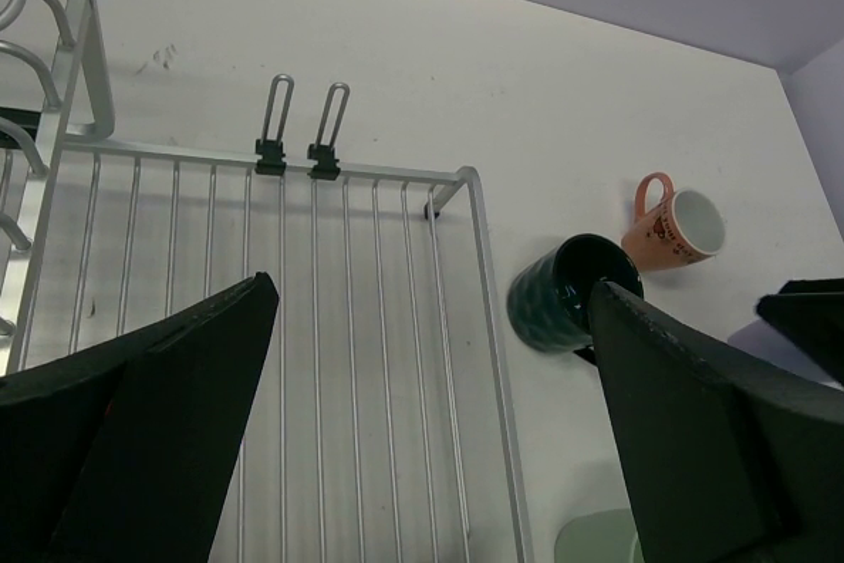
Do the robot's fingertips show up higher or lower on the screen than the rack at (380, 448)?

higher

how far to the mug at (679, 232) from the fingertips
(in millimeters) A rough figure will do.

roughly 418 millimetres

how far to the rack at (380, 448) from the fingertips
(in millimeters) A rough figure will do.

roughly 304 millimetres

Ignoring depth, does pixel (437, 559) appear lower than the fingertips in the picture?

yes

